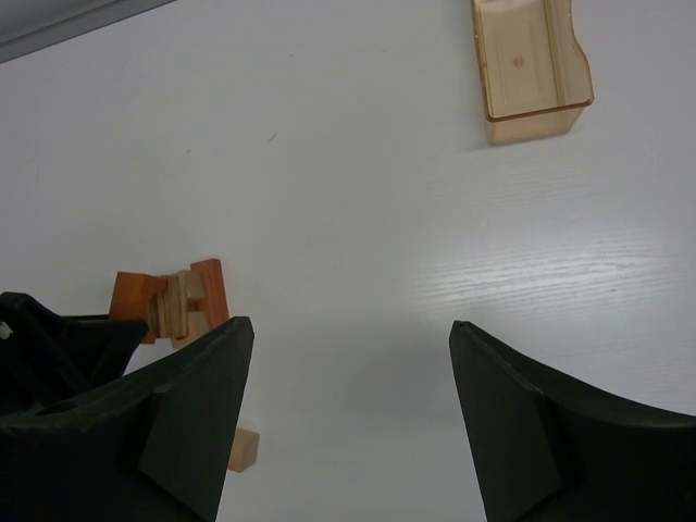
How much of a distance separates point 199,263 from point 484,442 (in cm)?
40.8

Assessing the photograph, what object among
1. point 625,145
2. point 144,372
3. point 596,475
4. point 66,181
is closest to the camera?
point 596,475

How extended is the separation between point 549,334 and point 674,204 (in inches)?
5.92

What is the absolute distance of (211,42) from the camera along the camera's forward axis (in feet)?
1.63

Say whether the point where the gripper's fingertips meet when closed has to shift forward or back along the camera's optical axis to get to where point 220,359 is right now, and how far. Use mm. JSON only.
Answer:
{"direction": "back", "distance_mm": 35}

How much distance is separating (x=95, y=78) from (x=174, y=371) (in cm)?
59.8

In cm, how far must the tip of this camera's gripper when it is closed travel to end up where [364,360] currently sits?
27.9

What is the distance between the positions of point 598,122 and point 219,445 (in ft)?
1.34

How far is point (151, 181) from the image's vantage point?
505 millimetres

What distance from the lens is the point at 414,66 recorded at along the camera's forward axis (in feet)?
1.41

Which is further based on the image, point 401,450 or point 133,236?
point 133,236

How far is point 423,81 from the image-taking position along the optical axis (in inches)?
16.76

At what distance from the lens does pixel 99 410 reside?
70 mm

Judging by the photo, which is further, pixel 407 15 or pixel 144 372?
pixel 407 15

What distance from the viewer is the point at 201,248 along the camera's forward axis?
47.9cm

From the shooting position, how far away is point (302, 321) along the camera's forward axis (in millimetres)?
439

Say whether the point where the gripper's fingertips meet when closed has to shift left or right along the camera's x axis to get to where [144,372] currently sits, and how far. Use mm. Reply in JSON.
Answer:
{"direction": "left", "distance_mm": 44}

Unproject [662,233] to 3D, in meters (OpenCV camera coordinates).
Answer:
(0.260, -0.028, 0.359)

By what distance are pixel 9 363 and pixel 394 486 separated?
32.1cm

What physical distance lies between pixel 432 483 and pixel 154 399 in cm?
37.5

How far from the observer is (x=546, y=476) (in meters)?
0.07

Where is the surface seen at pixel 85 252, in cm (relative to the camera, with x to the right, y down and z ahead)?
(-33.4, -1.7, 52.3)

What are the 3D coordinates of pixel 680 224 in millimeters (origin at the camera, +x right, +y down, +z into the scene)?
(273, -35, 356)

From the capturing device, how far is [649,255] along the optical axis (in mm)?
360

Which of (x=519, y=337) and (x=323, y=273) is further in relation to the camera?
(x=323, y=273)

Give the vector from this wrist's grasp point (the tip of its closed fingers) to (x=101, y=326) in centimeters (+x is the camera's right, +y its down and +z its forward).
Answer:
(-18.4, 2.3, 16.4)

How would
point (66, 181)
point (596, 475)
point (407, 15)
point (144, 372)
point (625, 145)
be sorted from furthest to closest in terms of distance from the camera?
1. point (66, 181)
2. point (407, 15)
3. point (625, 145)
4. point (144, 372)
5. point (596, 475)
